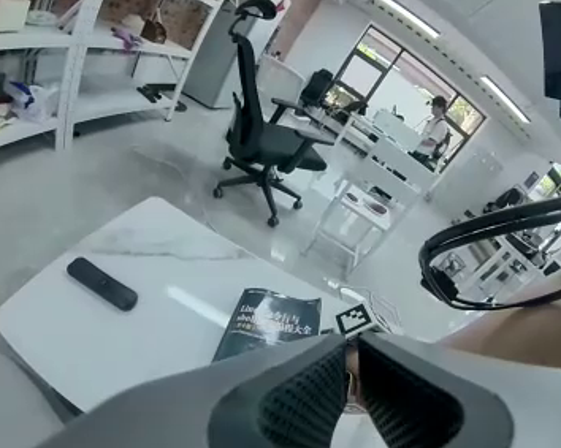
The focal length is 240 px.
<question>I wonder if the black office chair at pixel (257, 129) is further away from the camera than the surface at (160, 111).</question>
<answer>no</answer>
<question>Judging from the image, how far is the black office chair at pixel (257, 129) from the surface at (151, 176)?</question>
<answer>0.70 m</answer>
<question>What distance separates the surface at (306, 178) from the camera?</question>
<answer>2.43 m</answer>
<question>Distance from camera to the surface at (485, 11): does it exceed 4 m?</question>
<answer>no</answer>
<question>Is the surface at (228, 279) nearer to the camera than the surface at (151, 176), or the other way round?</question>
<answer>the surface at (228, 279)</answer>
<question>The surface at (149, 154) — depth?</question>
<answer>1.56 m</answer>
